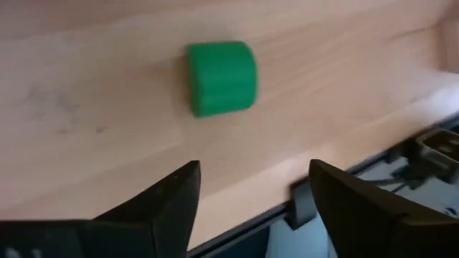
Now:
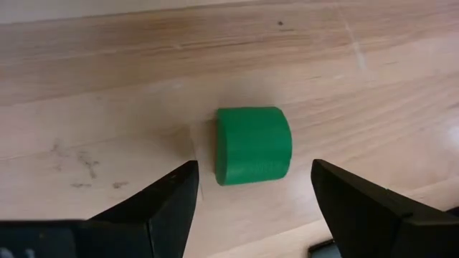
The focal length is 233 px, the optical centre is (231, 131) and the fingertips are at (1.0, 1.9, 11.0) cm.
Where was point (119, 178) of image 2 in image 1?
[100, 121]
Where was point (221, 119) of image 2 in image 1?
[191, 55]
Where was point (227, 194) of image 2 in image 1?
[204, 129]
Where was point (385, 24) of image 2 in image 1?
out of view
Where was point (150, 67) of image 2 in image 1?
[116, 4]
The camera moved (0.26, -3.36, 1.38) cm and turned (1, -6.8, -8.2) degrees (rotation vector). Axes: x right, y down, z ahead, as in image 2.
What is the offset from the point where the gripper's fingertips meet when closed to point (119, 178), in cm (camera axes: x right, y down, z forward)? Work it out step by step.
Same point in image 1: (100, 121)
Lens distortion: small
Corrected for the turn = (100, 121) rotated by (-1, 6.8, 8.2) degrees = (137, 110)
Disparity in y = 110 - 178 = -68 px
Pixels from centre = 110 - 131 = -21 px
Depth = (focal length · move down - pixels from centre · move ahead) / disparity = (233 · (-3.36) - (-21) · 1.38) / (-68) = (-782.88 - (-28.98)) / (-68) = -753.9 / (-68) = 11.1 cm
Right of the camera = (x - centre x) · depth / focal length = (119 - 231) · 11.1 / 233 = -5.3 cm
Down from the camera = (y - centre y) · depth / focal length = (178 - 131) · 11.1 / 233 = 2.2 cm
From the fingertips = (right, down, depth) - fingertips = (-5.3, 2.2, 11.1) - (1.0, 1.9, 11.0) = (-6.3, 0.3, 0.1) cm
Would the fingertips close on that exact spot? no
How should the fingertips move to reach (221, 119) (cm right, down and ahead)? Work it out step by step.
Same point in image 1: (191, 55)
Lens distortion: small
Corrected for the turn = (191, 55) rotated by (-1, 6.8, 8.2) degrees = (230, 57)
Disparity in y = 57 - 119 = -62 px
Pixels from centre = 57 - 131 = -74 px
Depth = (focal length · move down - pixels from centre · move ahead) / disparity = (233 · (-3.36) - (-74) · 1.38) / (-62) = (-782.88 - (-102.12)) / (-62) = -680.76 / (-62) = 11.0 cm
Right of the camera = (x - centre x) · depth / focal length = (221 - 231) · 11.0 / 233 = -0.5 cm
Down from the camera = (y - centre y) · depth / focal length = (119 - 131) · 11.0 / 233 = -0.6 cm
From the fingertips = (right, down, depth) - fingertips = (-0.5, -0.6, 11.0) - (1.0, 1.9, 11.0) = (-1.5, -2.5, 0.0) cm
Would the fingertips close on that exact spot? no
